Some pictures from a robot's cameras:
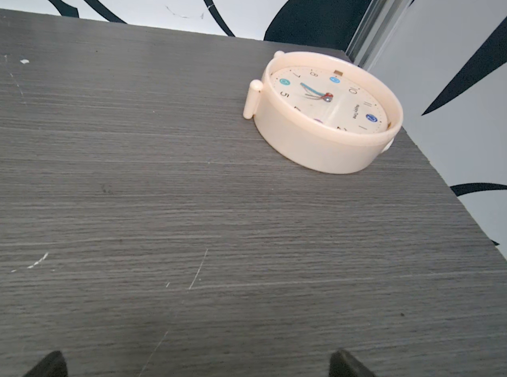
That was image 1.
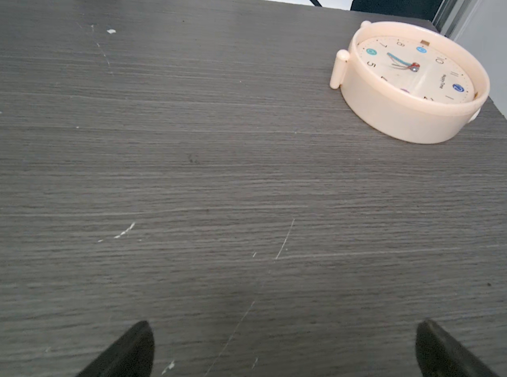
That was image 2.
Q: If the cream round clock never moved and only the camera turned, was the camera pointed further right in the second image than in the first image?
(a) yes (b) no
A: b
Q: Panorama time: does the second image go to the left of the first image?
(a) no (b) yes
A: b
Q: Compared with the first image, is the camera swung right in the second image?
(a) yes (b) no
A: b
